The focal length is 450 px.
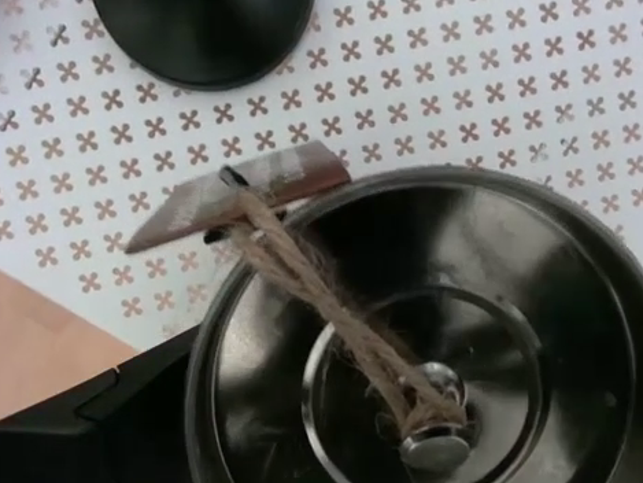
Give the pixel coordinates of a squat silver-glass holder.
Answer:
(462, 339)

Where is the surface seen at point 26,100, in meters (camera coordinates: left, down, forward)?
(0.095, -0.046, 0.151)

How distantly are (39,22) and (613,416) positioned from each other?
0.615 feet

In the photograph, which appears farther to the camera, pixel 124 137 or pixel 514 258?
pixel 124 137

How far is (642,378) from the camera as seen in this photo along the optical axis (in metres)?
0.066

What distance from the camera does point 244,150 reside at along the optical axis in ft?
0.499

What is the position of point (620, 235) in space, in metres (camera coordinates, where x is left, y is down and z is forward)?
(-0.109, -0.002, 0.152)

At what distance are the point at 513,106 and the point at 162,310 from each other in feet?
0.463

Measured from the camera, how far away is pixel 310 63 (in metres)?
0.150

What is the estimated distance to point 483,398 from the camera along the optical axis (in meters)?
0.069

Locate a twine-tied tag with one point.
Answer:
(236, 201)

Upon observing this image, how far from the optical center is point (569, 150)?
152 millimetres

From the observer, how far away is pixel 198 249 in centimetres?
15.5

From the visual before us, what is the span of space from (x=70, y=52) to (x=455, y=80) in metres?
0.127

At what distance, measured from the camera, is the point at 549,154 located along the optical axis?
152 millimetres

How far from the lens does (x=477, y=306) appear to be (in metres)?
0.070

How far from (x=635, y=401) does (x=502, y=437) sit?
0.022 meters

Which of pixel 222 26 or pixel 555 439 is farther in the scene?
pixel 222 26
